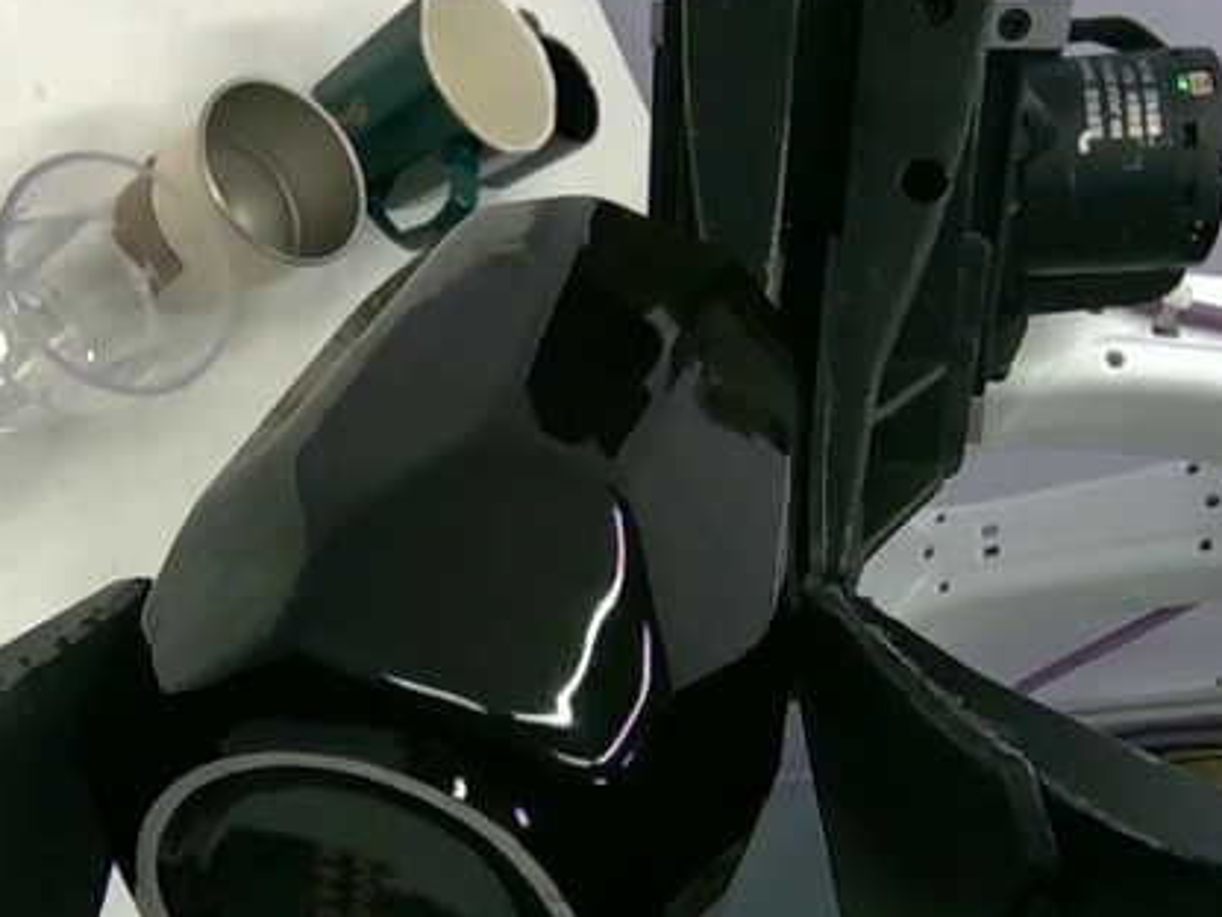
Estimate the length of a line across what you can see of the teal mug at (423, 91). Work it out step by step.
True size ≈ 7.6 cm
Opposite edges: (374, 35), (489, 165)
Apparent size = √((489 − 374)² + (165 − 35)²) = 174 px
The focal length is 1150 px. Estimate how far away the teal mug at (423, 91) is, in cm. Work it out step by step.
Depth = focal length × true size / apparent size = 1150 × 7.6 / 174 = 50.2 cm
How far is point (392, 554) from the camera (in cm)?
11.5
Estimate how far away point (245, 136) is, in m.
0.475
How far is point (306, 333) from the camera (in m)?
0.537
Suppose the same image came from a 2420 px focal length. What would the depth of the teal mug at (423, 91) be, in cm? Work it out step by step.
Depth = focal length × true size / apparent size = 2420 × 7.6 / 174 = 105.7 cm
